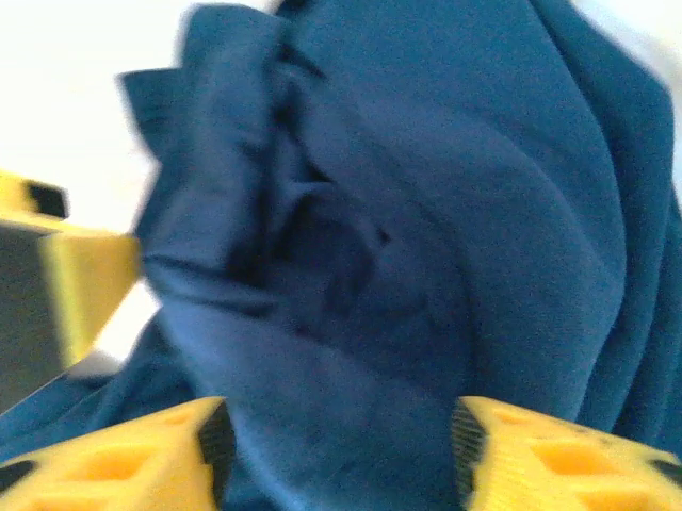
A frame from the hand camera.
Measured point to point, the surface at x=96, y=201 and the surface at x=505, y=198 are 21.8 cm apart.
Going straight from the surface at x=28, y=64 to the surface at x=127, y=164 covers 12.4 cm.
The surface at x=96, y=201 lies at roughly 23.2 cm from the camera.
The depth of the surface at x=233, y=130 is 13.4 cm.
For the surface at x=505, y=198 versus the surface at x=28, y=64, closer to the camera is the surface at x=505, y=198.
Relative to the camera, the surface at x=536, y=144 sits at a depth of 11.6 cm.
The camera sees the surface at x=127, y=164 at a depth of 22.8 cm.
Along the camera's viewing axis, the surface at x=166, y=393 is 17.0 cm out.
